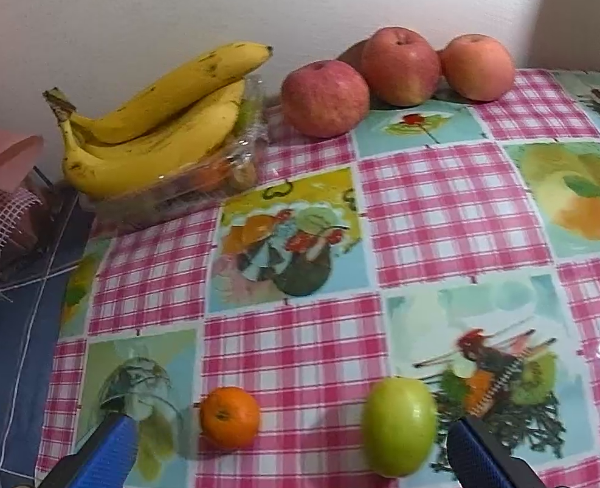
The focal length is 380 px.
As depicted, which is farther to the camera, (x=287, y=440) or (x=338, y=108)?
(x=338, y=108)

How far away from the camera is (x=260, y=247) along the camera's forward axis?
27.6 centimetres

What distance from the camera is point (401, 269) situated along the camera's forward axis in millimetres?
236

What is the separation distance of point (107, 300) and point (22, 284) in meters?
0.19

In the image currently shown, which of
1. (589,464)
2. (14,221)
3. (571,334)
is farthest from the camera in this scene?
(14,221)

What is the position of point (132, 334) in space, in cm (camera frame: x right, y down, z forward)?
(-13.2, 6.8, 26.8)

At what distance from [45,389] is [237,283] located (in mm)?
213

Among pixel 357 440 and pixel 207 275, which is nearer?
pixel 357 440

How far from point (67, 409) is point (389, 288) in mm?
272

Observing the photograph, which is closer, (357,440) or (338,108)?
(357,440)

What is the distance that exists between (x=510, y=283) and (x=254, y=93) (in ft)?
0.87

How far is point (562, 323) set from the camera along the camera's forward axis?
18.4 centimetres

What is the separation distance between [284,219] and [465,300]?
14.6 centimetres

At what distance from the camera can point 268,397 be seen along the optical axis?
211 millimetres

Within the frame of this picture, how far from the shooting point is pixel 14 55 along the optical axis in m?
0.30

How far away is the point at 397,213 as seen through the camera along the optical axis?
0.856ft

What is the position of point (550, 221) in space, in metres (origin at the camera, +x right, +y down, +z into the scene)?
(0.178, -0.024, 0.224)

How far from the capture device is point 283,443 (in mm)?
192

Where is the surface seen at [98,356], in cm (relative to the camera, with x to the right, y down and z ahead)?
(-16.7, 8.7, 26.6)

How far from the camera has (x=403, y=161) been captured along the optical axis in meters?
0.29

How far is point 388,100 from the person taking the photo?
33.2 cm

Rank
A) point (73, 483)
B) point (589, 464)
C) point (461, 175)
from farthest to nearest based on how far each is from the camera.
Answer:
point (461, 175), point (589, 464), point (73, 483)

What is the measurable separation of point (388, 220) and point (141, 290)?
0.665 feet
